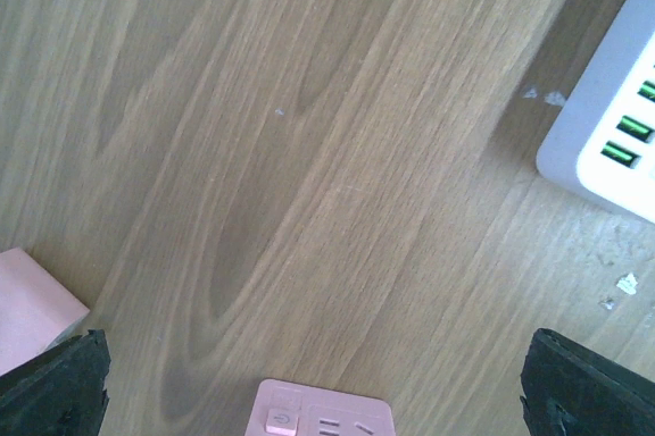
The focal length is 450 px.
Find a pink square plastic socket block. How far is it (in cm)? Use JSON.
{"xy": [303, 426], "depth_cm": 17.4}
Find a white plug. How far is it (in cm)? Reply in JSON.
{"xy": [608, 148], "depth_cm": 14.8}
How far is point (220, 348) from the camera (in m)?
0.20
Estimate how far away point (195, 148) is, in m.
0.19
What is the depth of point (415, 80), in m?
0.18
